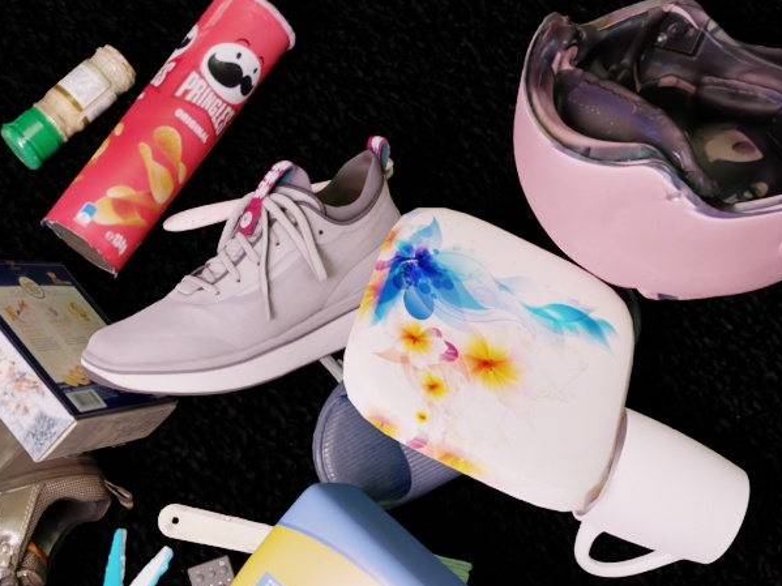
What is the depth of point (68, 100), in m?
0.91
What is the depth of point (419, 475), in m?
0.77
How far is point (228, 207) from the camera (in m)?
0.90
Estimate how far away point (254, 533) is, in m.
0.82
